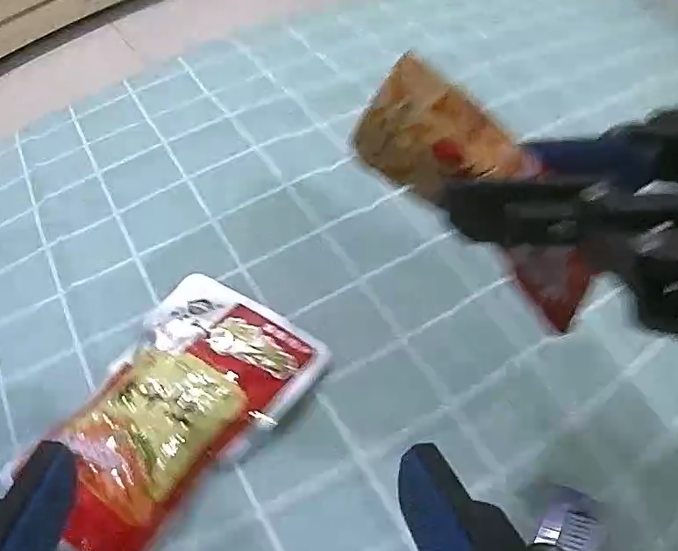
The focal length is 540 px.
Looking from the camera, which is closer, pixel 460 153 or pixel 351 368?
pixel 460 153

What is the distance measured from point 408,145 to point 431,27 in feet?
0.949

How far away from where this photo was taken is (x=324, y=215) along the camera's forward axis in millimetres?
276

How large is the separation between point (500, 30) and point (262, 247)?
0.290 m

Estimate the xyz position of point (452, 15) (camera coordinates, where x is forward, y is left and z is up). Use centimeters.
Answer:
(40.8, -10.3, 21.5)

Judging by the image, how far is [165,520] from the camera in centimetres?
18.2

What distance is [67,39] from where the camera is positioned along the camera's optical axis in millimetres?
1200

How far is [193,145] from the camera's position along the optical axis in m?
0.310

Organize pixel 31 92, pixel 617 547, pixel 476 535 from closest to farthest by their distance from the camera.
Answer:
pixel 476 535, pixel 617 547, pixel 31 92

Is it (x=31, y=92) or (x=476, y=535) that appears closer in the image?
(x=476, y=535)

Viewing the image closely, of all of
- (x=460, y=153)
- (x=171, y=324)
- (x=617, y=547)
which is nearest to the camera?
(x=460, y=153)

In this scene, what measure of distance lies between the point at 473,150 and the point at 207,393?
13.3cm

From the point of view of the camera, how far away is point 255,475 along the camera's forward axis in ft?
0.652

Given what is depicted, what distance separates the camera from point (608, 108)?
343 mm

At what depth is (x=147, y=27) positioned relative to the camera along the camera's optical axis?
120.2 cm

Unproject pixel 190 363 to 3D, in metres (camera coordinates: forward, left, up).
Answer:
(0.213, 0.060, -0.036)

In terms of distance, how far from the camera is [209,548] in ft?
0.592

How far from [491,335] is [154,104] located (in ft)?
0.842

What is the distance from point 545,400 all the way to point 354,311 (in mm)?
95

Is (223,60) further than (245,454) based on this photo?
Yes

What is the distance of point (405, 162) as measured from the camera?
0.161m

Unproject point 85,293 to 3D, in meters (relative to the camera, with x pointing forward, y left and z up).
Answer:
(0.247, 0.125, -0.008)

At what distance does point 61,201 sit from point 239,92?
13.6cm
